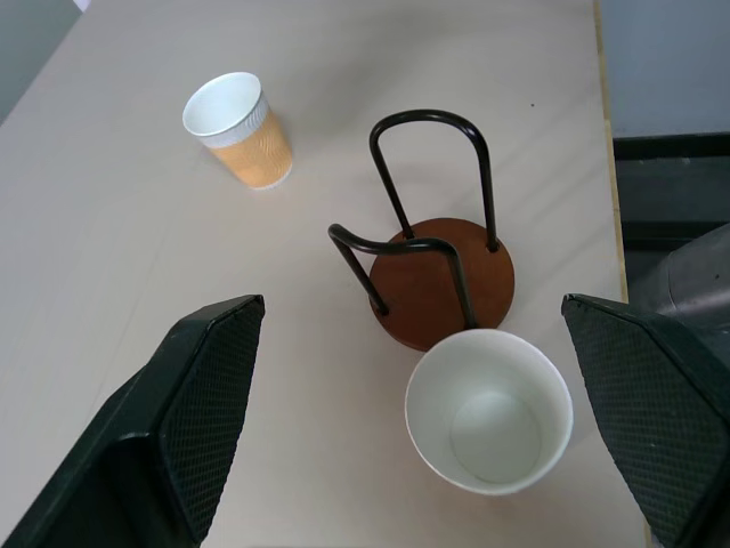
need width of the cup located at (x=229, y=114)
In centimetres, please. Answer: 6.1 cm
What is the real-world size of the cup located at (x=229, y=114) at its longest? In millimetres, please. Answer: I'd guess 101 mm.
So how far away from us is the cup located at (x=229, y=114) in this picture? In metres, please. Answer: It's 0.389 m away.
